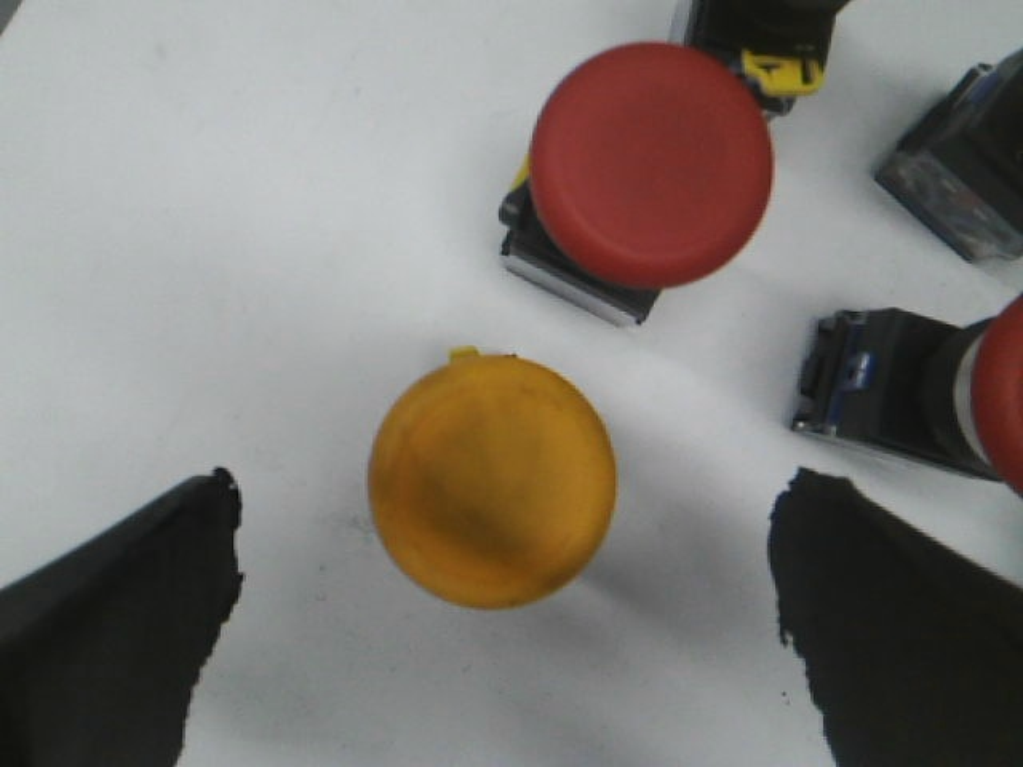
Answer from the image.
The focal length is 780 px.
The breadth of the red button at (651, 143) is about 0.037 m.
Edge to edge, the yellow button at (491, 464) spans 0.037 m.
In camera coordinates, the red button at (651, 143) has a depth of 0.121 m.
